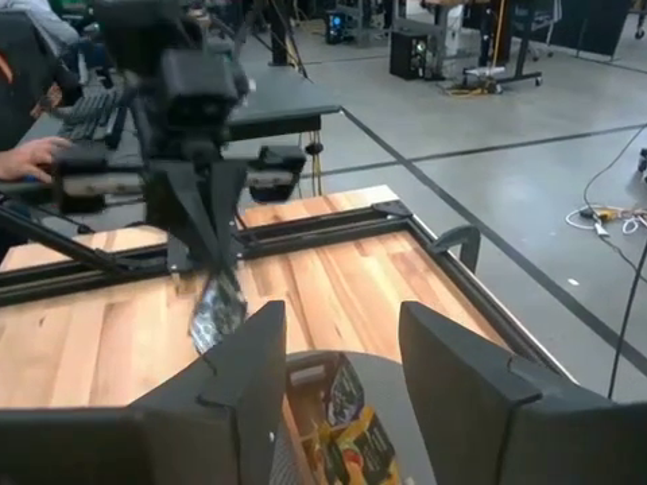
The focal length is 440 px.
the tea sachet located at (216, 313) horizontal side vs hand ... Left.
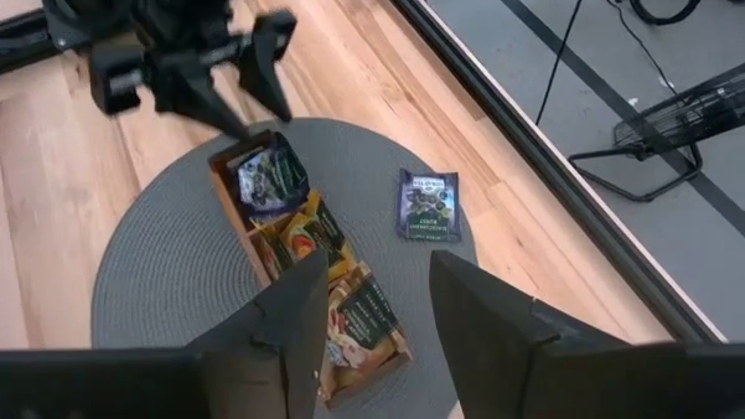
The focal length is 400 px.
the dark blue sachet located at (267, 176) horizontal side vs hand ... Left.
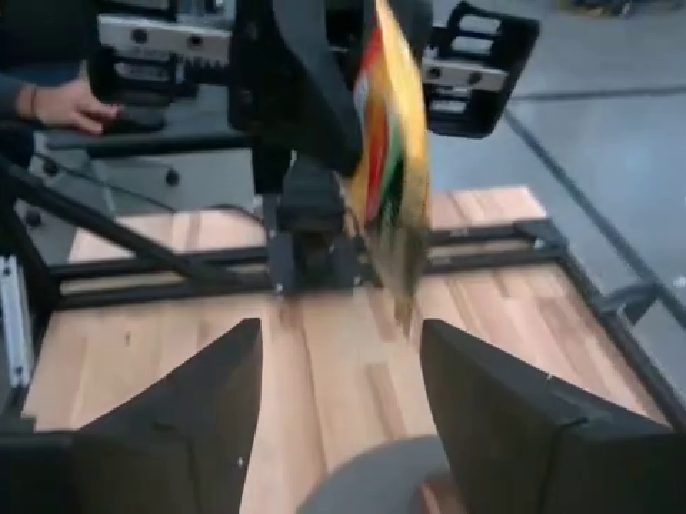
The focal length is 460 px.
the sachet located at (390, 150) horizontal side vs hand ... Right.
